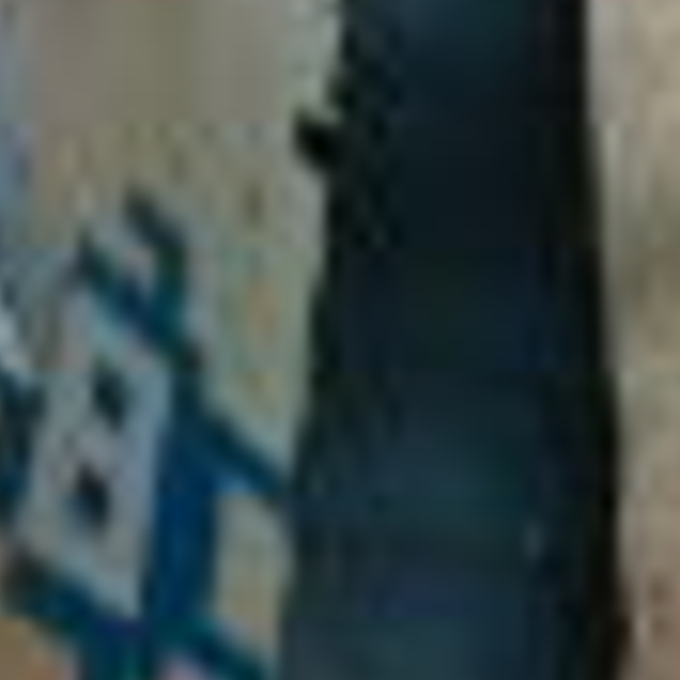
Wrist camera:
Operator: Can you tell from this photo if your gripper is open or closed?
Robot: No, can't tell
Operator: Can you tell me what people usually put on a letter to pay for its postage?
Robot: A postage stamp
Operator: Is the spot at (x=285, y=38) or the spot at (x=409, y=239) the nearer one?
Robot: the spot at (x=409, y=239)
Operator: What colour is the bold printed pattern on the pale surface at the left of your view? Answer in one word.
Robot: Blue
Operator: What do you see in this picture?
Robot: A blurry close-up shows a broad dark band running from top to bottom, with a pale surface printed in blue on its left and a speckled beige surface on its right.
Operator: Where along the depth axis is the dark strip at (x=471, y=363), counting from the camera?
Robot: approx. 14.9cm
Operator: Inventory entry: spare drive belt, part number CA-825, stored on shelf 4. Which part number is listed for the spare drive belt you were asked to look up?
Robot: The part number is CA-825.
